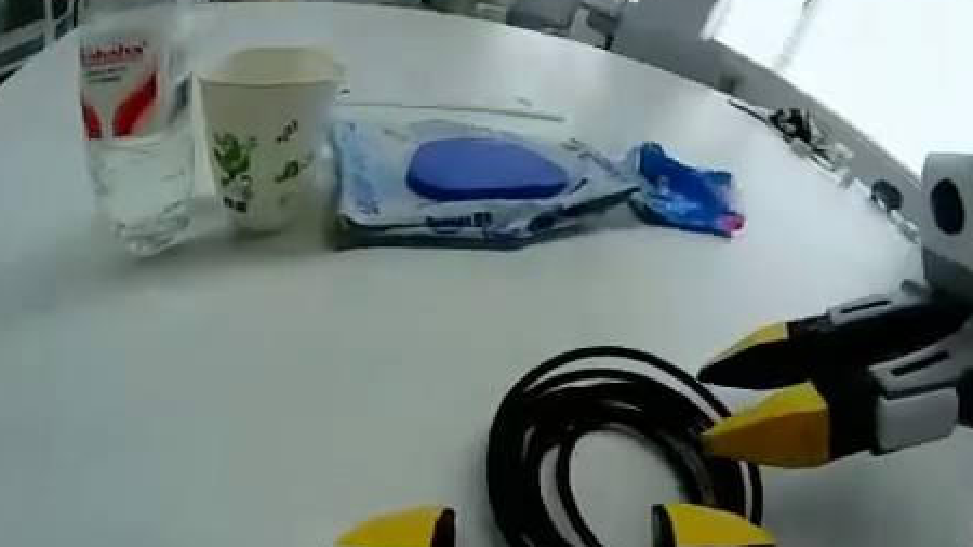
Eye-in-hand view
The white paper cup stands 8 cm high.
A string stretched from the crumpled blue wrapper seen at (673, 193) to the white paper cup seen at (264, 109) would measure 33 cm.
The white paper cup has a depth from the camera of 15 cm.
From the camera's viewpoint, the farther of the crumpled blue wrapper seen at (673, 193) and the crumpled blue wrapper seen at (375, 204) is the crumpled blue wrapper seen at (673, 193).
